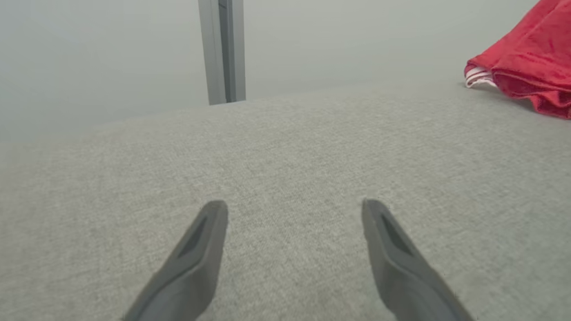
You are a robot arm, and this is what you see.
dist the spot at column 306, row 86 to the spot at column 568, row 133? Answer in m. 0.441
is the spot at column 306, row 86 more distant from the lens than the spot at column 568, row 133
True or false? true
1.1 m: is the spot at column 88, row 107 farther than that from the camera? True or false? false
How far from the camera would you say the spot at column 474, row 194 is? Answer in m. 0.168
